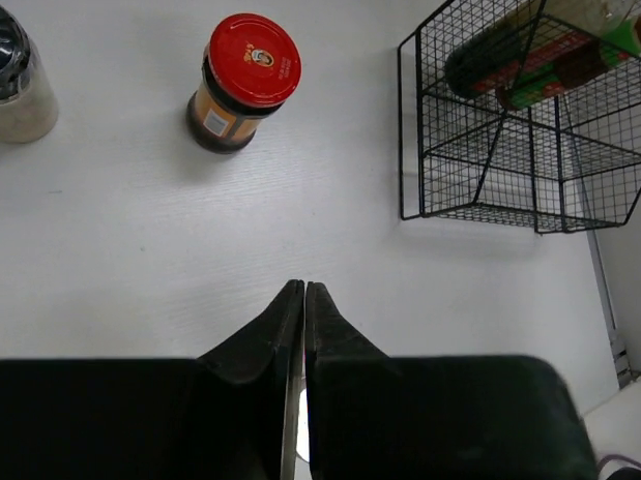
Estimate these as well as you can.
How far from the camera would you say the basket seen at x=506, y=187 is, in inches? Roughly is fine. Around 22 inches
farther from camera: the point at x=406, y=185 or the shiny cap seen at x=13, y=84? The point at x=406, y=185
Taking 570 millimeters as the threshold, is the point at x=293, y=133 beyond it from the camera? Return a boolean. False
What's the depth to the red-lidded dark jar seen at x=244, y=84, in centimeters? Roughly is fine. Around 27 centimeters
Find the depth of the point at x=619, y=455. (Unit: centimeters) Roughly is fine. Around 61 centimeters
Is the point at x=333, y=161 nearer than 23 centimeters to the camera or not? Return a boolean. False
